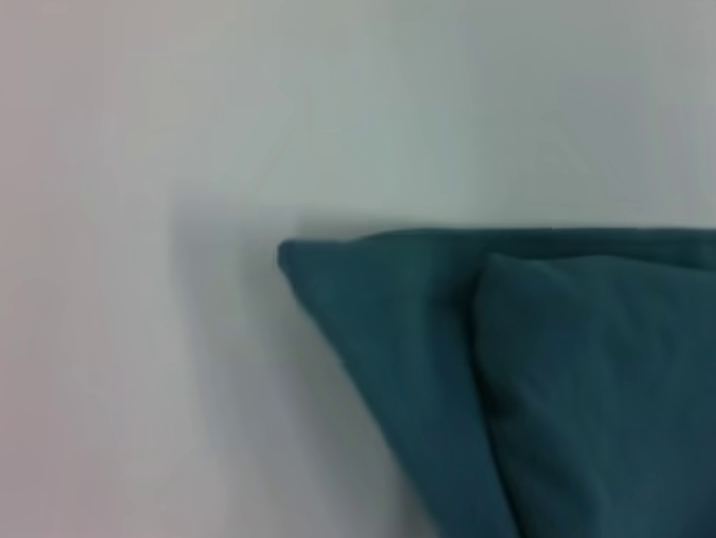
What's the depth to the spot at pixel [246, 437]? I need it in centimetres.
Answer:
~22.5 centimetres
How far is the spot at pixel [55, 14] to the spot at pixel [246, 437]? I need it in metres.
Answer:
~0.136 metres
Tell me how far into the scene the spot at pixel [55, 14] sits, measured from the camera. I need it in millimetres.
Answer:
~242 millimetres
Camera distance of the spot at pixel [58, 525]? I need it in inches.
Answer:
~7.8 inches
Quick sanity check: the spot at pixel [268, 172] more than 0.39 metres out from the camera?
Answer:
Nope
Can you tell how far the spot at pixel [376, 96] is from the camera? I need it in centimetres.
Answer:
~27.9 centimetres
